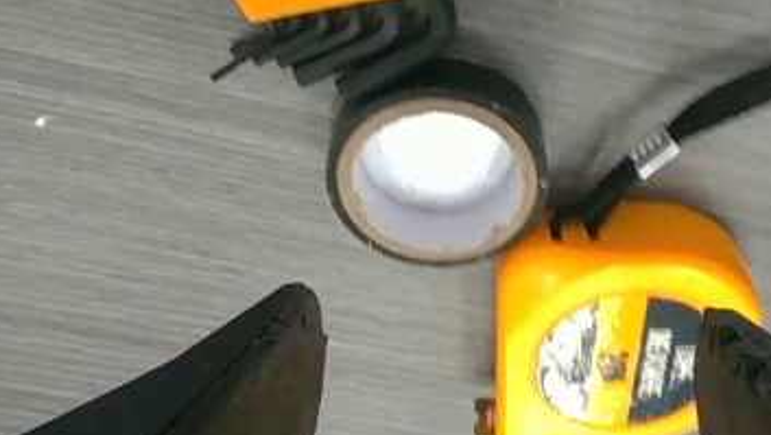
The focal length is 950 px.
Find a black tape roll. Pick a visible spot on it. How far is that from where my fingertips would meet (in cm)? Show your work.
Where the fingertips would meet: at (504, 324), depth ≈ 14.9 cm
Black tape roll: at (437, 171), depth ≈ 18.2 cm
Forward = object depth − fingertip depth = 18.2 − 14.9 = 3.3 cm
Right of the fingertips ≈ -1.4 cm
Down from the fingertips ≈ -2.5 cm
Distance = √(forward² + right² + down²) = √(3.3² + (-1.4)² + (-2.5)²) = 4.4 cm
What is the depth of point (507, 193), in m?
0.18
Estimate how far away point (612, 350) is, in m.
0.20
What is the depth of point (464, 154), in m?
0.18
